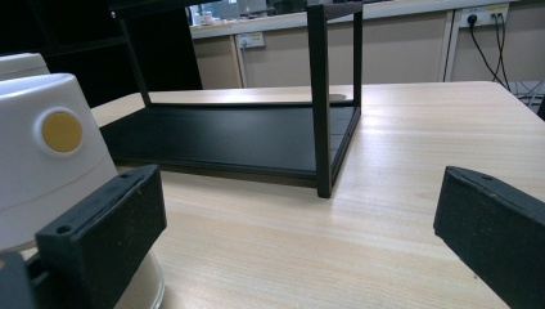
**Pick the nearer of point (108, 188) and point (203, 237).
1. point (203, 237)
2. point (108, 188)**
2.

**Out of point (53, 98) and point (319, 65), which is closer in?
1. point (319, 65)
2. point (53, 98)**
2.

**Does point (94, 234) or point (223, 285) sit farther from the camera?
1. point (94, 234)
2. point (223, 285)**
2.

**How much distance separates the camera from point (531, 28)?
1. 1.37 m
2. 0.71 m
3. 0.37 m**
1.

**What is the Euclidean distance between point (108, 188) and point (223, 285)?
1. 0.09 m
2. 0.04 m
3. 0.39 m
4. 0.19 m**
4.

